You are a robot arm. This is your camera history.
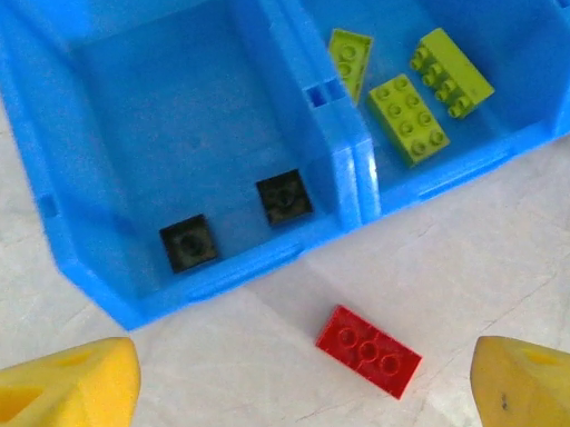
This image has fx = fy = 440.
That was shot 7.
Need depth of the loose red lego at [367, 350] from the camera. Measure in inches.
The depth is 11.4 inches.
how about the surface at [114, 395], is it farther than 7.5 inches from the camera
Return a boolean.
False
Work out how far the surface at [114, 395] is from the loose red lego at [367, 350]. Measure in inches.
That's roughly 9.0 inches.
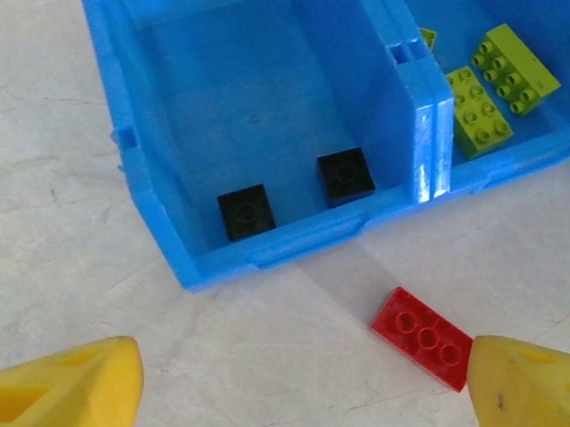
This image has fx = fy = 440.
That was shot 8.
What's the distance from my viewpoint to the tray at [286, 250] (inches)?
The depth is 10.3 inches.
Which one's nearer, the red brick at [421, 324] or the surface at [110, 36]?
I'd say the surface at [110, 36].
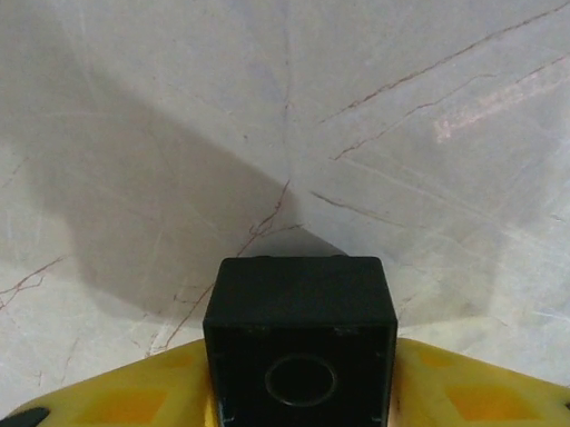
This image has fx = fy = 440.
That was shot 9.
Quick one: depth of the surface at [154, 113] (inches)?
3.2 inches.
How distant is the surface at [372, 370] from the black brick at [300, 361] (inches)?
About 0.5 inches.
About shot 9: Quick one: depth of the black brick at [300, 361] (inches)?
3.1 inches.
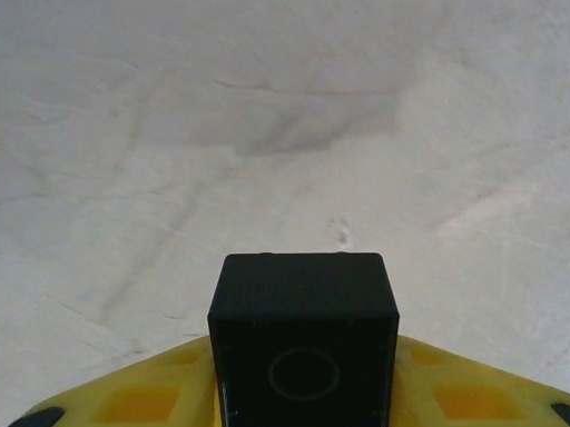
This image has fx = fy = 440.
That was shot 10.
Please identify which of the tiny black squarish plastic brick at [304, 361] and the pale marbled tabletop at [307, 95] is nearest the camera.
That would be the tiny black squarish plastic brick.
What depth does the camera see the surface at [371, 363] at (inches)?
I'd say 3.1 inches.
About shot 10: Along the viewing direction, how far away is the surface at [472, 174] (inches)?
Depth: 6.0 inches.
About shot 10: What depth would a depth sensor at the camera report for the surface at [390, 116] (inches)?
Around 5.7 inches.
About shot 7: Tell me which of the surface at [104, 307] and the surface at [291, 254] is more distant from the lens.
The surface at [291, 254] sits farther back.
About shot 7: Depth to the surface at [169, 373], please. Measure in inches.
I'd estimate 12.0 inches.
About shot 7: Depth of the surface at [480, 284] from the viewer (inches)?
Close to 12.4 inches.
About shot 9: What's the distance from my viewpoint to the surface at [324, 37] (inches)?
I'd say 2.9 inches.
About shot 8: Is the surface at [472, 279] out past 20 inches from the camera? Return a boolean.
False
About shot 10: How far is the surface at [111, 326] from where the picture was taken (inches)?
The depth is 6.5 inches.
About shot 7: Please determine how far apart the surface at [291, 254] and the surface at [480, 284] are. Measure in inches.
I'd say 5.9 inches.
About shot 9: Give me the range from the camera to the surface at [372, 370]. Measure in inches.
Its depth is about 3.1 inches.
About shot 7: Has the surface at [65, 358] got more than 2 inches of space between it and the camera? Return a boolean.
True
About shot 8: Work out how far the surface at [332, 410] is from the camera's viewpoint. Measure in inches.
Its depth is about 10.9 inches.
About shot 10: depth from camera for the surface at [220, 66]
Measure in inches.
That's 5.5 inches.
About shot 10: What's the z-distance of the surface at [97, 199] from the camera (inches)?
It's 5.9 inches away.
